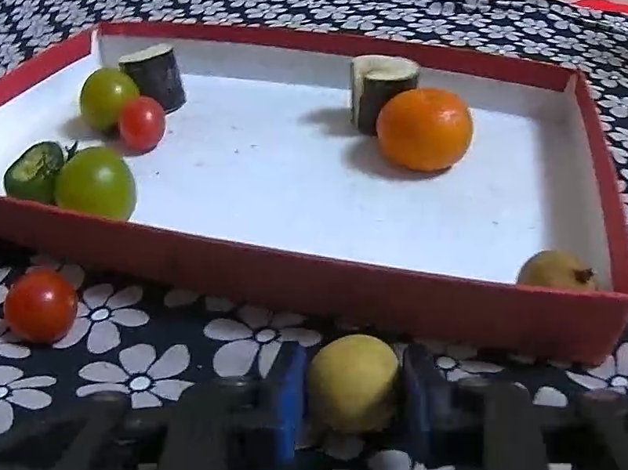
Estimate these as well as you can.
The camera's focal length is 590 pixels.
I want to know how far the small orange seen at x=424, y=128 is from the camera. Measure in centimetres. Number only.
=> 26.0
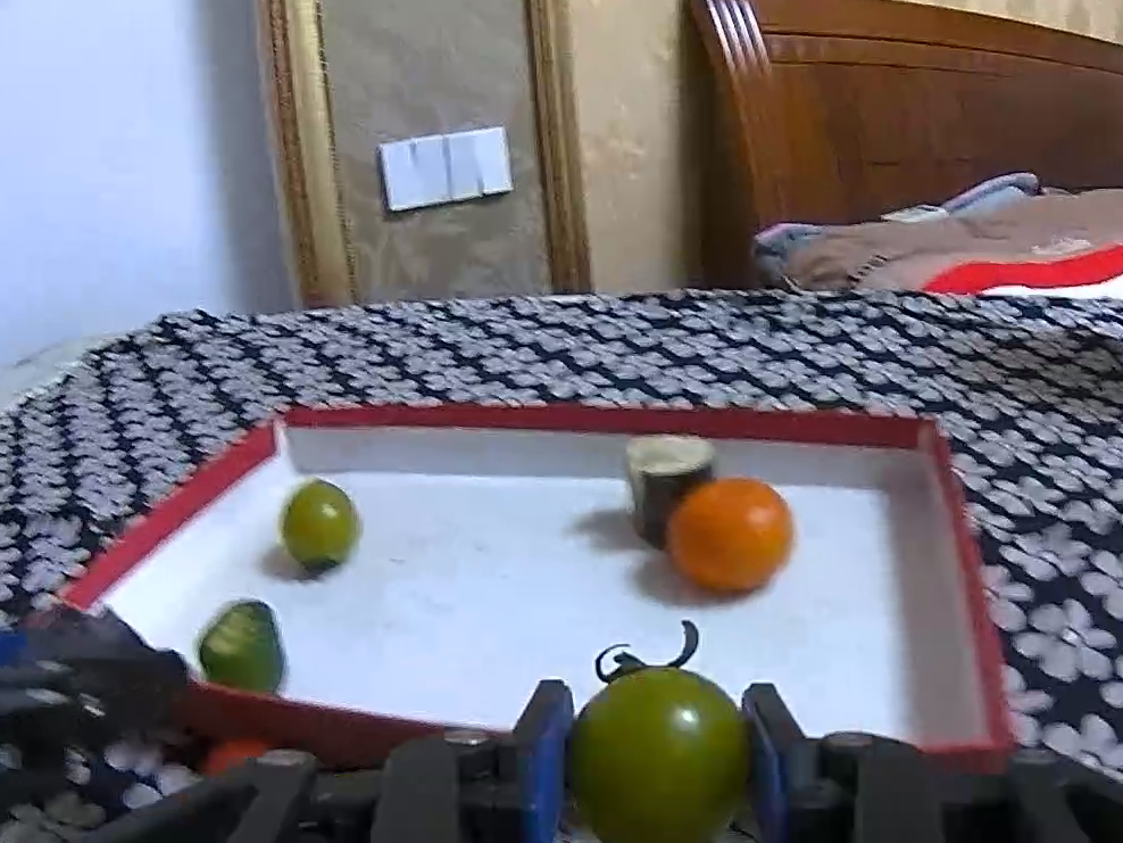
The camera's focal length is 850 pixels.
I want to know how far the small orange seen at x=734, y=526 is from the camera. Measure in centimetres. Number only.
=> 29.1
